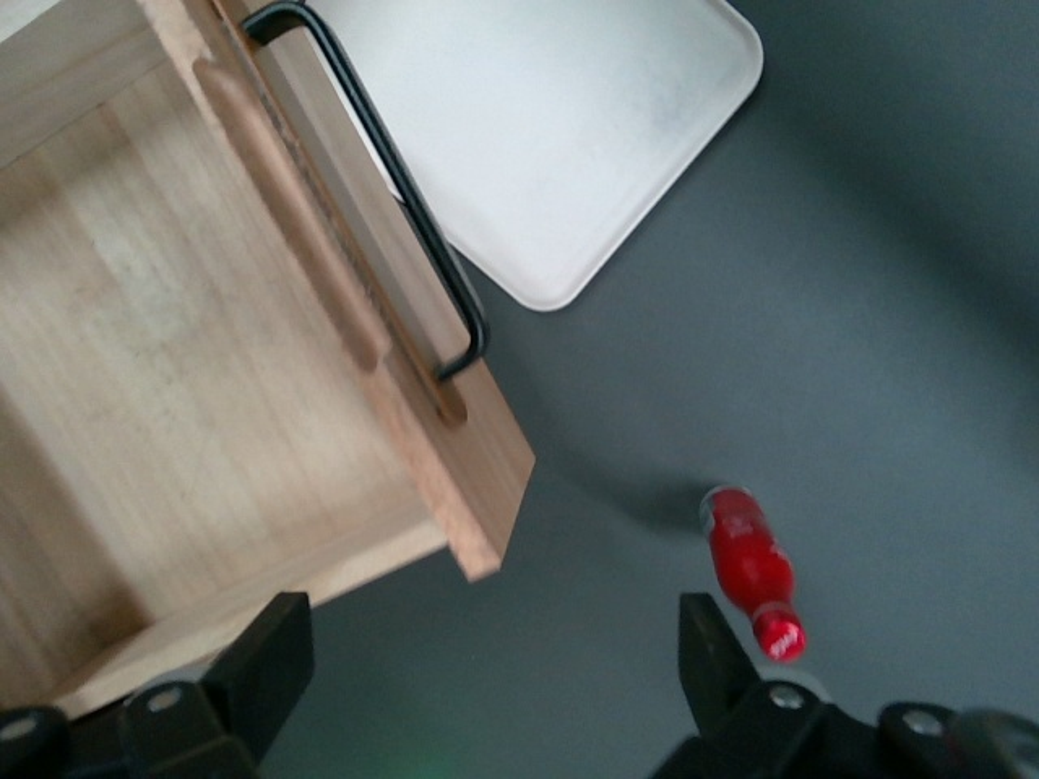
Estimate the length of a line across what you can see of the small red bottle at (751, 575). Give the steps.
True span ≈ 5.2 cm
Opposite edges: (723, 590), (788, 557)
Span in the image = √((788 - 723)² + (590 - 557)²) = 73 px
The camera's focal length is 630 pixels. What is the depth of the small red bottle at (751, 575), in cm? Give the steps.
Depth = focal length · true span / span in the image = 630 · 5.2 / 73 = 44.9 cm
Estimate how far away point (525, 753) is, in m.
0.640
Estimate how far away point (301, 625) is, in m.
0.139
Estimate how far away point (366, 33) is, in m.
0.494
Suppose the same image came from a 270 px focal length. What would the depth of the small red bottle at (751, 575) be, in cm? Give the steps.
Depth = focal length · true span / span in the image = 270 · 5.2 / 73 = 19.2 cm
